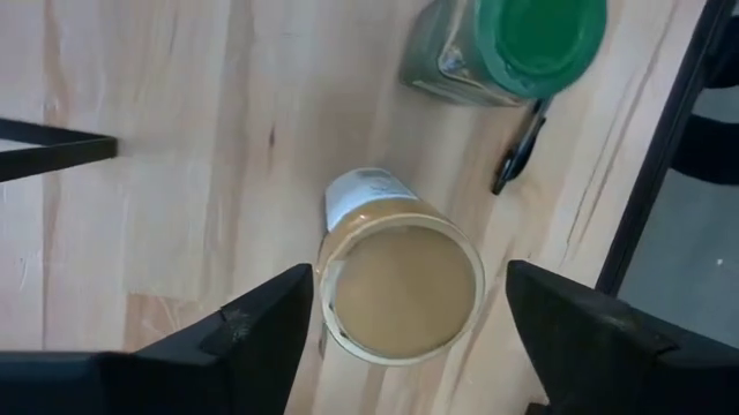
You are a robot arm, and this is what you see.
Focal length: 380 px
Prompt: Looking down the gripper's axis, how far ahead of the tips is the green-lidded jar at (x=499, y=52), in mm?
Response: Close to 31 millimetres.

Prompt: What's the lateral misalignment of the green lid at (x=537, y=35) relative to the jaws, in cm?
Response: Should be 4.2 centimetres right.

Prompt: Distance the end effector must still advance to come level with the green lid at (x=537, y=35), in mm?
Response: About 32 millimetres, forward only.

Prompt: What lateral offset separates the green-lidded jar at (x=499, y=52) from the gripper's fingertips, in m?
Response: Best guess: 0.030 metres right.

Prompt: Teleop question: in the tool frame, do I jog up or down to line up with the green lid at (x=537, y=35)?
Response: It's up.

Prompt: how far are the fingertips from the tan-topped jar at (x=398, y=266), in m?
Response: That's about 0.016 metres.

